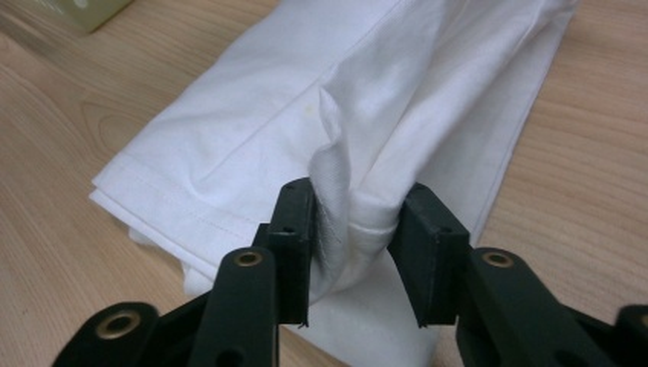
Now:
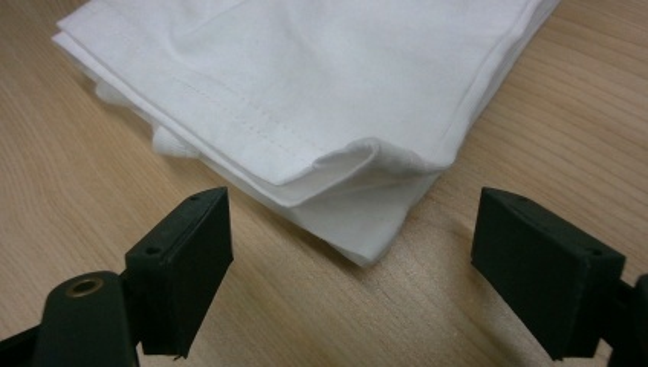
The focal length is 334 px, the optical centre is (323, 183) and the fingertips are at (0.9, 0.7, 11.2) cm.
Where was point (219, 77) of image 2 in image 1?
[238, 210]
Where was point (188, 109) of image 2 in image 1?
[215, 251]
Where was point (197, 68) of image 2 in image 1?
[218, 204]
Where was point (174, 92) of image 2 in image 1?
[201, 233]
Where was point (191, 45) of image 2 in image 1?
[210, 185]
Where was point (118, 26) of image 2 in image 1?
[144, 177]
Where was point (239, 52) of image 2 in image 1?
[254, 182]
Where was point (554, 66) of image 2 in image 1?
[554, 153]
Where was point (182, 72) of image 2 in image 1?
[206, 211]
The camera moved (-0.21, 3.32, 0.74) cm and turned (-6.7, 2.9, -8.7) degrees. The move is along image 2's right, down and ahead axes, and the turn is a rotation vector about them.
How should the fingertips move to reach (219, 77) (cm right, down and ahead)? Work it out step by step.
Same point in image 1: (238, 210)
Lens distortion: small
With the camera's turn undone = (238, 210) rotated by (6.7, -2.9, 8.7) degrees = (220, 156)
Disparity in y = 156 - 77 = 79 px
Pixels from centre = 156 - 183 = -27 px
Depth = (focal length × move down - pixels from centre × move ahead) / disparity = (334 × 3.32 - (-27) × 0.74) / 79 = (1108.88 - (-19.98)) / 79 = 1128.86 / 79 = 14.3 cm
Right of the camera = (x - centre x) × depth / focal length = (219 - 323) × 14.3 / 334 = -4.5 cm
Down from the camera = (y - centre y) × depth / focal length = (77 - 183) × 14.3 / 334 = -4.5 cm
Offset = (right, down, depth) - fingertips = (-4.5, -4.5, 14.3) - (0.9, 0.7, 11.2) = (-5.4, -5.2, 3.1) cm
Between the fingers? no
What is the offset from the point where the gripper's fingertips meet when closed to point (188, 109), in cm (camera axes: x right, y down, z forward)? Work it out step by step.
Same point in image 1: (215, 251)
Lens distortion: small
With the camera's turn undone = (215, 251) rotated by (6.7, -2.9, 8.7) degrees = (192, 194)
Disparity in y = 194 - 109 = 85 px
Pixels from centre = 194 - 183 = 11 px
Depth = (focal length × move down - pixels from centre × move ahead) / disparity = (334 × 3.32 - 11 × 0.74) / 85 = (1108.88 - 8.14) / 85 = 1100.74 / 85 = 12.9 cm
Right of the camera = (x - centre x) × depth / focal length = (188 - 323) × 12.9 / 334 = -5.2 cm
Down from the camera = (y - centre y) × depth / focal length = (109 - 183) × 12.9 / 334 = -2.9 cm
Offset = (right, down, depth) - fingertips = (-5.2, -2.9, 12.9) - (0.9, 0.7, 11.2) = (-6.1, -3.6, 1.7) cm
Between the fingers? no
